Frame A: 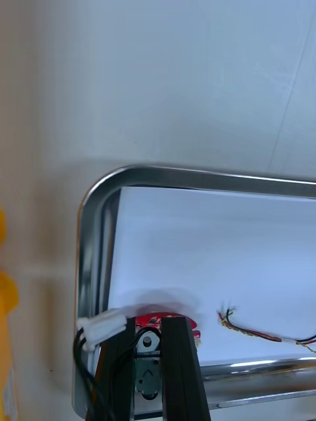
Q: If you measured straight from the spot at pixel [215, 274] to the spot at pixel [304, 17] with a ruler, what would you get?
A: 20.6 cm
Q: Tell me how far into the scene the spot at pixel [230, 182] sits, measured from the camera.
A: 17.2 cm
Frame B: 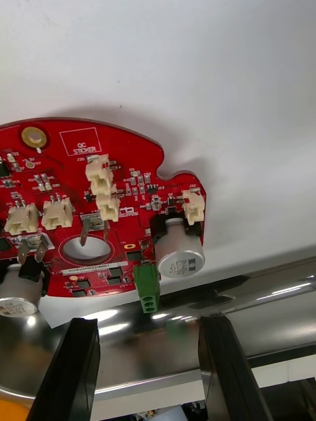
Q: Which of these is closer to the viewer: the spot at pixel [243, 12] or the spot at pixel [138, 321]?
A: the spot at pixel [243, 12]
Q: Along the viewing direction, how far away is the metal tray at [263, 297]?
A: 12.1 cm
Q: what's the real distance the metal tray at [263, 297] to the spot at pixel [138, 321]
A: 6.2 cm
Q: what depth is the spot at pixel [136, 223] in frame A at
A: 20.3 cm
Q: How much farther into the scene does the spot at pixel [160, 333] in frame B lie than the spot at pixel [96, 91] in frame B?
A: 5.3 cm
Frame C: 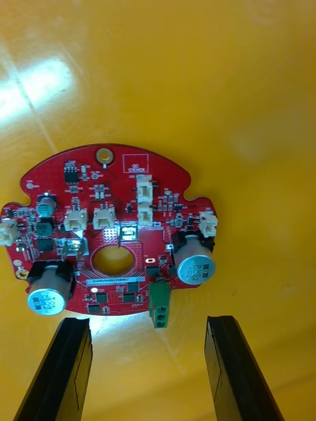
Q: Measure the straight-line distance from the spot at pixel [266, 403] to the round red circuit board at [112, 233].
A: 7.6 cm
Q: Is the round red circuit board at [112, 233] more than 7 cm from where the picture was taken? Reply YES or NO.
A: YES
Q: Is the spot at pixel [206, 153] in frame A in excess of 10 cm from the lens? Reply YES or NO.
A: YES
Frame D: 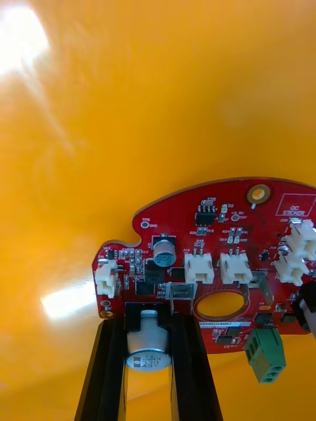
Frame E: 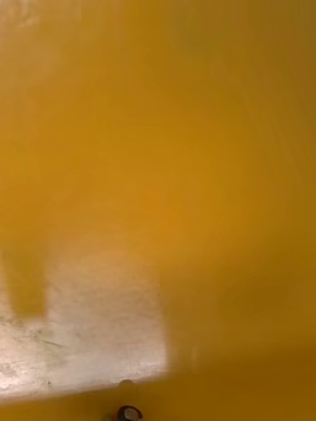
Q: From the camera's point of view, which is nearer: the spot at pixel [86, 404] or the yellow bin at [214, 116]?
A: the yellow bin at [214, 116]
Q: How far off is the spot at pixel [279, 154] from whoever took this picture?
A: 9.9 cm
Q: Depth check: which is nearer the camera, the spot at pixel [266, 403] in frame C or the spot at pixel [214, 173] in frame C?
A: the spot at pixel [266, 403] in frame C
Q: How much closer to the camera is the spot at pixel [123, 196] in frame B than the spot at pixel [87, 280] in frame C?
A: 4.1 cm
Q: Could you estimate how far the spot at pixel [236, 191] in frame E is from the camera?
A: 10.2 cm
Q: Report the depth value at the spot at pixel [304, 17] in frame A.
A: 17.0 cm
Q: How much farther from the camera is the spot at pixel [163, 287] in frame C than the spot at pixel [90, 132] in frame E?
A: 3.0 cm
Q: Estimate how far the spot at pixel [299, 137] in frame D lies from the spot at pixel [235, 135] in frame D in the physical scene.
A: 2.7 cm
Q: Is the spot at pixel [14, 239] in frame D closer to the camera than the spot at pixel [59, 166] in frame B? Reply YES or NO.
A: NO
